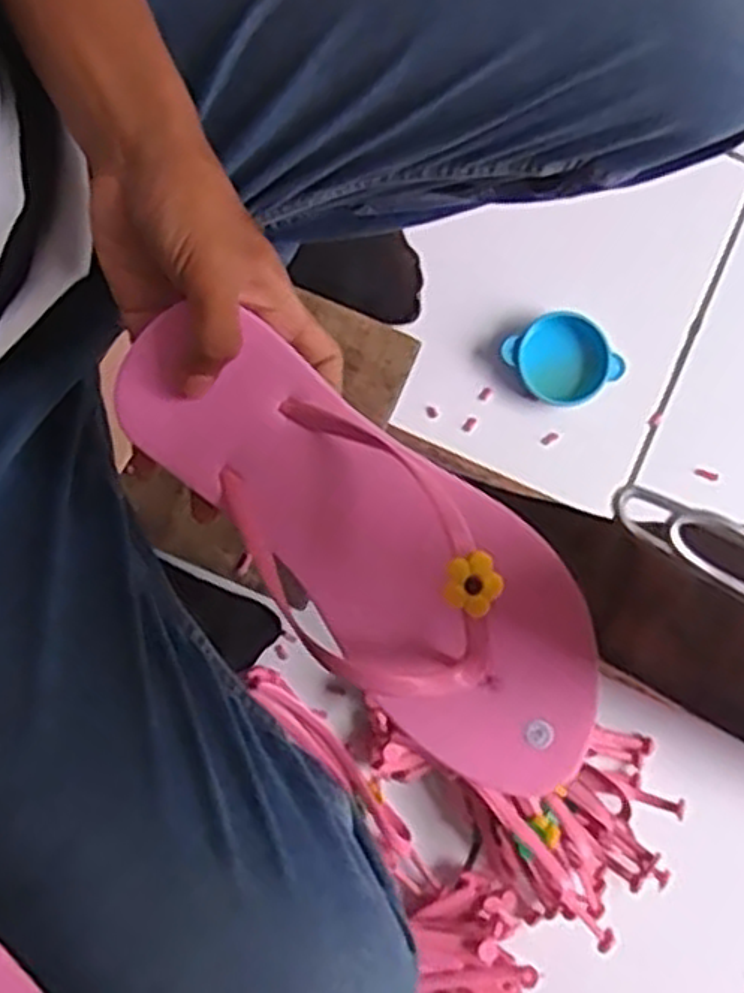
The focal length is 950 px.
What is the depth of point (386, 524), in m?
0.354
